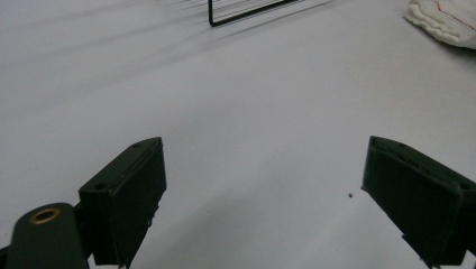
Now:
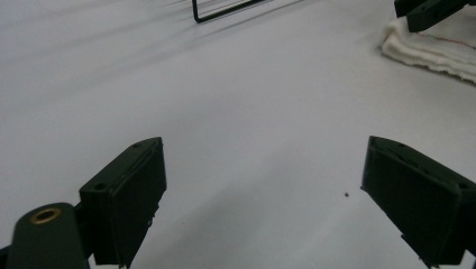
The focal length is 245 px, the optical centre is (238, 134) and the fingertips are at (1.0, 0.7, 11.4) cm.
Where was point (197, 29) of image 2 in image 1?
[211, 33]
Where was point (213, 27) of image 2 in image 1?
[228, 30]
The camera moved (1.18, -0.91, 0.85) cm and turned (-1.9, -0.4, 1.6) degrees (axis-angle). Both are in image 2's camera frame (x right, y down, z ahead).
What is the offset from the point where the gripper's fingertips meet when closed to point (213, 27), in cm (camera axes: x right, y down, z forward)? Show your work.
Same point in image 1: (228, 30)
Lens distortion: small, but there's too little parallax to triangulate reliably
Depth by eye ≈ 25.3 cm
Right of the camera ≈ -2.6 cm
Down from the camera ≈ -11.2 cm
Offset = (right, down, depth) - fingertips = (-2.6, -11.2, 25.3) - (1.0, 0.7, 11.4) = (-3.6, -11.9, 13.9) cm
If I closed now, would that point be between the fingertips? no
